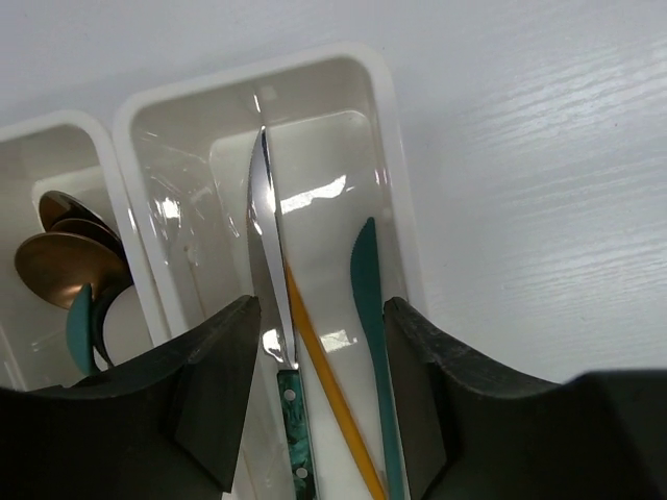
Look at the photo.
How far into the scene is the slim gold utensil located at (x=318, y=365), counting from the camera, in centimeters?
21.2

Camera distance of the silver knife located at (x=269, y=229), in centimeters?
20.3

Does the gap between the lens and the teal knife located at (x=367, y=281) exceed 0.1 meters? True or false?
true

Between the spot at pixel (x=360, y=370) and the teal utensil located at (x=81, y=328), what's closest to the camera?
teal utensil located at (x=81, y=328)

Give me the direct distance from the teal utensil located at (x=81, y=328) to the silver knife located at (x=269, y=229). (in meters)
0.095

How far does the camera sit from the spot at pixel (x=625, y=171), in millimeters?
183

